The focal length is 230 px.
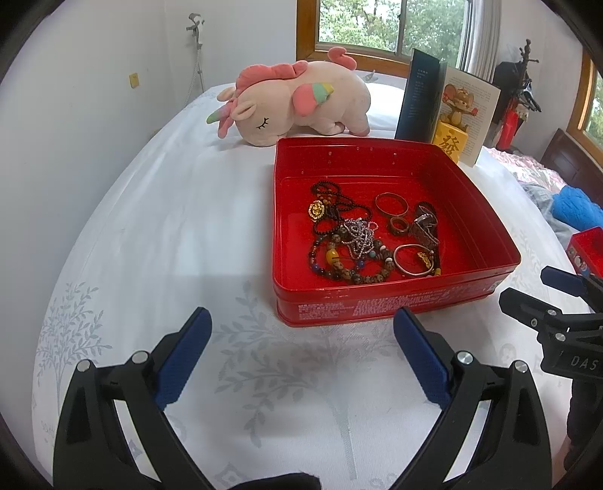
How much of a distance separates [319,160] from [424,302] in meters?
0.237

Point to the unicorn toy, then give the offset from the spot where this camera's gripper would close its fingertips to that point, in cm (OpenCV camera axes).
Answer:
[298, 102], offset (-0.7, -27.2, 19.4)

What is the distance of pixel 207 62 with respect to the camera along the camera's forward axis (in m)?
1.156

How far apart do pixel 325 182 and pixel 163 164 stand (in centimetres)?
33.6

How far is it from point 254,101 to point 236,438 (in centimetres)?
43.0

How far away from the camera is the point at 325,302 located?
0.161 meters

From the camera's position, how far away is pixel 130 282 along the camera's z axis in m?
0.225

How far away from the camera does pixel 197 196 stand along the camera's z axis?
317 millimetres

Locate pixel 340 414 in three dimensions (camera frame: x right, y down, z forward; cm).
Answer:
(3.0, 13.3, 14.9)

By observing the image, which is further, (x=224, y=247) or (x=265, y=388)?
(x=224, y=247)

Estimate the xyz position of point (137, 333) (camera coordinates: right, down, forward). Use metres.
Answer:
(-0.173, 0.090, 0.187)

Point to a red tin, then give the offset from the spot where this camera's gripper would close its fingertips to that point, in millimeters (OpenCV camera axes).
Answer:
[377, 305], offset (59, 11, 43)

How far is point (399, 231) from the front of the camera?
263mm

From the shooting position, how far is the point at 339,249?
0.251m

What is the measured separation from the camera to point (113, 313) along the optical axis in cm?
19.9

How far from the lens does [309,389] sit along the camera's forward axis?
163 mm

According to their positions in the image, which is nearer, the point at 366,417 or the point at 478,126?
the point at 366,417

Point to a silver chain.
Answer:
(358, 236)

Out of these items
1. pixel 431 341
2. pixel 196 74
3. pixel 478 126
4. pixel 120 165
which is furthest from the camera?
pixel 196 74

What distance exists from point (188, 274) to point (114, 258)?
141mm
